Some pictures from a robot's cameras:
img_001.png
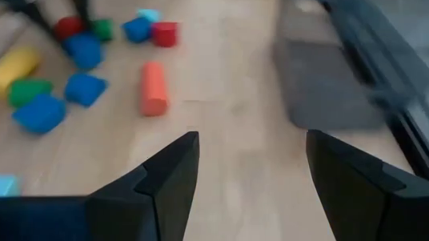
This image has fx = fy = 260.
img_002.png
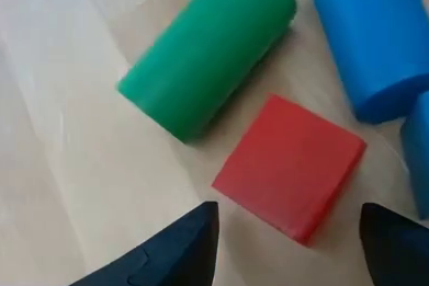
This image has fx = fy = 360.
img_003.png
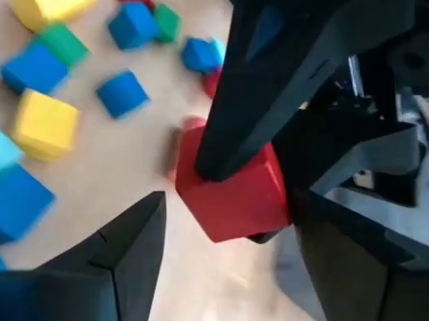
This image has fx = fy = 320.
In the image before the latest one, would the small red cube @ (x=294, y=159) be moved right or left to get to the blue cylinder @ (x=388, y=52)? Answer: Right.
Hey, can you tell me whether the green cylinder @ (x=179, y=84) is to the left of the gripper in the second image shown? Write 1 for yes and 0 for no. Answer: 1
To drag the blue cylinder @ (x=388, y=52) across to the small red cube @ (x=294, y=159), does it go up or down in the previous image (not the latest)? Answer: Down.
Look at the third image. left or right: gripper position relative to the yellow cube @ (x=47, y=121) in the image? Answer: Right.
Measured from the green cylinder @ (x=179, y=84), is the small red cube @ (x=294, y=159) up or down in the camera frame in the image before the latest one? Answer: Down.
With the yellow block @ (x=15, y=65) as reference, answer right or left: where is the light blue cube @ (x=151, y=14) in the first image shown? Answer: Right.
